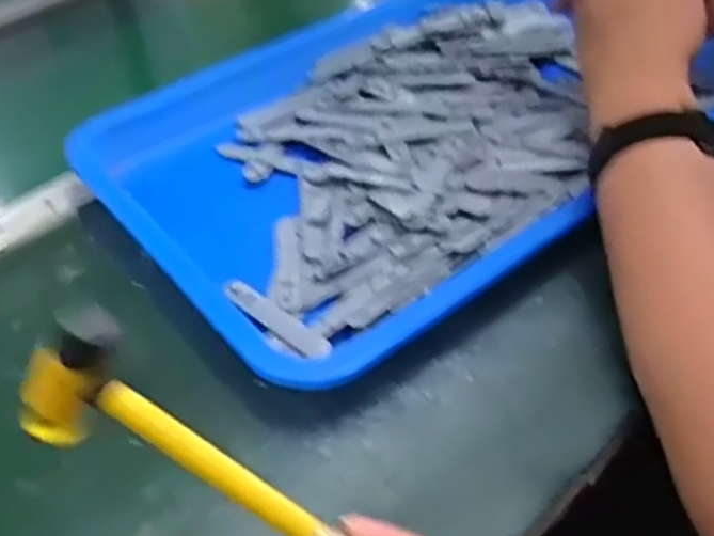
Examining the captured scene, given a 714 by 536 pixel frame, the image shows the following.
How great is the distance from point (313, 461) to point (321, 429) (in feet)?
0.065

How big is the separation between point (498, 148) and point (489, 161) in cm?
2.0

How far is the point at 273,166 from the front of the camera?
609 millimetres

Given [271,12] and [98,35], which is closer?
[98,35]

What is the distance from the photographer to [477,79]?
2.151 feet

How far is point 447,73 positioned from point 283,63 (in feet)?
0.481

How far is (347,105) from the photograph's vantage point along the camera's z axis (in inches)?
25.54

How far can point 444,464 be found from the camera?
1.378 feet

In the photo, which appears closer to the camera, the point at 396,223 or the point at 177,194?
the point at 396,223

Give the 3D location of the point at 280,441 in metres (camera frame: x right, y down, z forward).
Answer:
(-0.043, 0.097, 0.443)

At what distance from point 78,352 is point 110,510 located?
0.495 ft

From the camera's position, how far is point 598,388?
44.4 cm

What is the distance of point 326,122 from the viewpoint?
63.7 centimetres

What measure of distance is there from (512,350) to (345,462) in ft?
0.404

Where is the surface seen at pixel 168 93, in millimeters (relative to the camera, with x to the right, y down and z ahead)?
(-161, -148, 675)

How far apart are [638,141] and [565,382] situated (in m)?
0.147

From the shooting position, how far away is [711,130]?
0.463 meters

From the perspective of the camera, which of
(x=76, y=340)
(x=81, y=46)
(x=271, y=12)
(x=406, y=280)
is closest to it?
(x=76, y=340)

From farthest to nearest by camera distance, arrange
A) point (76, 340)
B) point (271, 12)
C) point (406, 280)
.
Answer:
point (271, 12) > point (406, 280) > point (76, 340)

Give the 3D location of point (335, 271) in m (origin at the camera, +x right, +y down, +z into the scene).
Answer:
(-0.014, 0.002, 0.513)

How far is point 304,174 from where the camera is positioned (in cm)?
59.3

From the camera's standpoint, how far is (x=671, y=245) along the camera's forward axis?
434 millimetres
